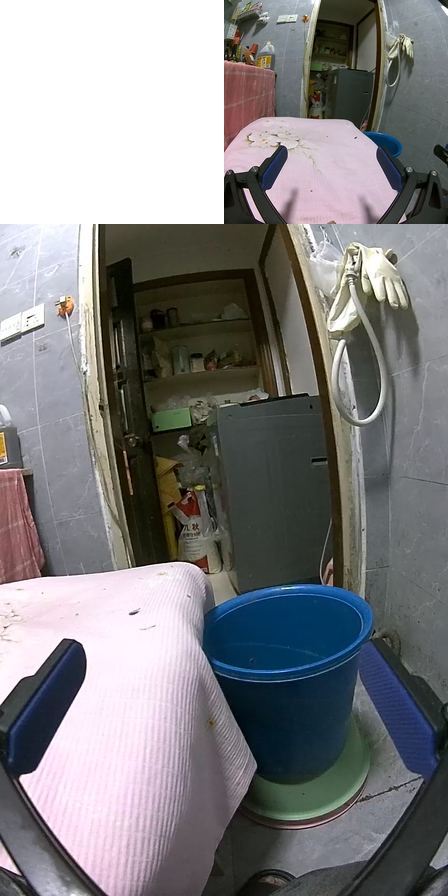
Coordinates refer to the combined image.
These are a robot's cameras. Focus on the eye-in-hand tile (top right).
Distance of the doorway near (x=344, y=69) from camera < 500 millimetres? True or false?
false
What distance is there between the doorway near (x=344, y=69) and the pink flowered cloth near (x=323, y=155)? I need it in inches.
44.1 inches
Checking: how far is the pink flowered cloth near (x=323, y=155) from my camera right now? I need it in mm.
230 millimetres
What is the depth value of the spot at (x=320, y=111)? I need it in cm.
181.1 centimetres
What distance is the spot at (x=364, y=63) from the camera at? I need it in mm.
1604 millimetres
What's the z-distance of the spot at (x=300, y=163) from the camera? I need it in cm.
19.2 centimetres
